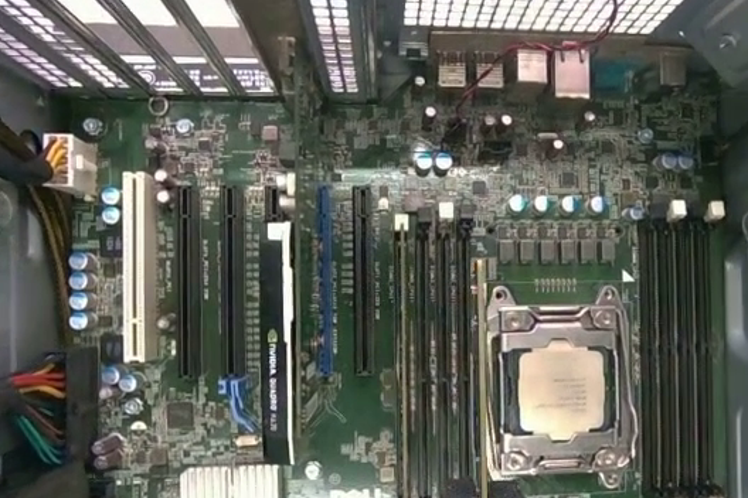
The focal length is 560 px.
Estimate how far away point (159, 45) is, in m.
0.215
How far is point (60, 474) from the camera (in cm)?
21.9
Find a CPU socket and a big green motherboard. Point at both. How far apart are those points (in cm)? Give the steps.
CPU socket: pixel (563, 389), depth ≈ 27.4 cm
Big green motherboard: pixel (398, 282), depth ≈ 27.3 cm
Gap across the image ≈ 9.6 cm
Depth gap = 27.4 - 27.3 = 0.1 cm
Distance = √(gap across the image² + depth gap²) = √(9.6² + 0.1²) = 9.6 cm
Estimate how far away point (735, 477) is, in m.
0.285
